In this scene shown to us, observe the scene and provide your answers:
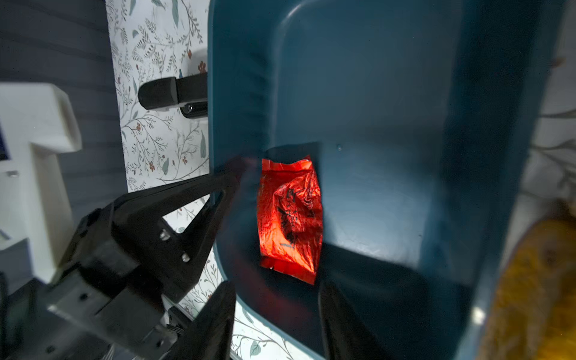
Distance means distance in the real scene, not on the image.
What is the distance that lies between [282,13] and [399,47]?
98 mm

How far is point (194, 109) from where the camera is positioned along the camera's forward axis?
25.6 centimetres

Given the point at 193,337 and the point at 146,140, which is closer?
the point at 193,337

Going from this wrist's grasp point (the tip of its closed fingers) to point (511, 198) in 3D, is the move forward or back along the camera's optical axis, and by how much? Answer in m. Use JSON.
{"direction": "back", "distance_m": 0.018}

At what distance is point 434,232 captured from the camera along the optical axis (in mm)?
136

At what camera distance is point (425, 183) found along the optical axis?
13.9 cm

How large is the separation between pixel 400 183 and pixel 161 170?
360 mm

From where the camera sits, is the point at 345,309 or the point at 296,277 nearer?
the point at 345,309

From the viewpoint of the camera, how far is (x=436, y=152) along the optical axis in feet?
0.434

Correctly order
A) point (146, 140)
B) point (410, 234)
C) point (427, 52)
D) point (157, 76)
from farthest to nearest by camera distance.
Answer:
point (146, 140) > point (157, 76) > point (410, 234) > point (427, 52)

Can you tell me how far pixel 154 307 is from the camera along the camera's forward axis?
11.0cm

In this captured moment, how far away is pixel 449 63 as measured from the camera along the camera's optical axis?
0.123m

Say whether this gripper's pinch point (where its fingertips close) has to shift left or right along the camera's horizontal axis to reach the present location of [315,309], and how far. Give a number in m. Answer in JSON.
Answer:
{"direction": "right", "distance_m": 0.028}

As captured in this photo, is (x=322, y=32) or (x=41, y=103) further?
(x=322, y=32)

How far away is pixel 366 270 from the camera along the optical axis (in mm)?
169

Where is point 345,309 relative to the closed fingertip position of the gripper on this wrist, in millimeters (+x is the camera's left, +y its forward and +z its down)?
(-23, -22, -6)

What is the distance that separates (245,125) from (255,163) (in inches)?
1.33

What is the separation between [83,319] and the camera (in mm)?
91

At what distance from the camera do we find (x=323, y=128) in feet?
0.572

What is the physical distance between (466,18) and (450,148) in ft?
0.226

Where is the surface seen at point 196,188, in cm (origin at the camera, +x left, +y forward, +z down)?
(6.1, 14.7, 0.8)

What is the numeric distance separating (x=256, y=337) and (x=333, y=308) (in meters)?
0.256

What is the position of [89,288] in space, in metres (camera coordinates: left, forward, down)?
(0.085, 0.090, 0.047)

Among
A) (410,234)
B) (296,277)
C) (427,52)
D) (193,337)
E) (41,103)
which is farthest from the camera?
(296,277)

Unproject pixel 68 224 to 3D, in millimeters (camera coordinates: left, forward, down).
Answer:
(121, 115, 26)

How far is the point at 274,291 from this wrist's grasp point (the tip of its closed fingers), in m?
0.093

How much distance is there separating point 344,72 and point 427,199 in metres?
0.106
